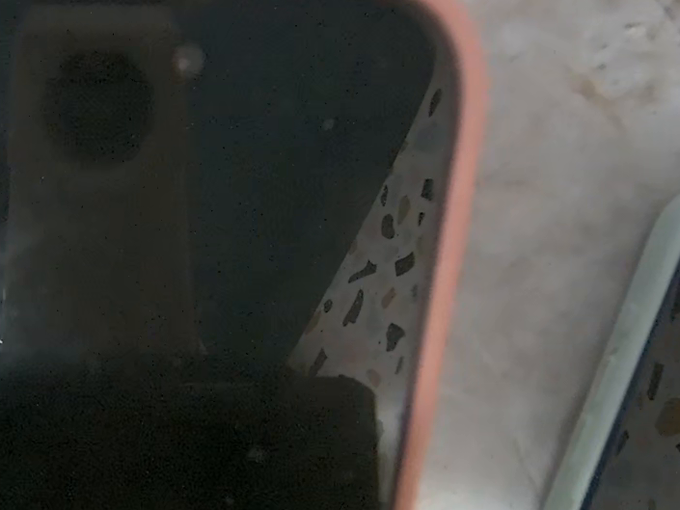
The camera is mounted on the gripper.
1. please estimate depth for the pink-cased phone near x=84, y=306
67 mm
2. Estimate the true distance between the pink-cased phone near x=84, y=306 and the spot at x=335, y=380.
30 mm
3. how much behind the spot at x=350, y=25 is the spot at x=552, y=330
113 mm
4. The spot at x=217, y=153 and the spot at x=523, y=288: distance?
128 mm
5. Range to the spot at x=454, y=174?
78 mm
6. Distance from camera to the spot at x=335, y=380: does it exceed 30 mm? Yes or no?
yes
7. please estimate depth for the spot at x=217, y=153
70 mm
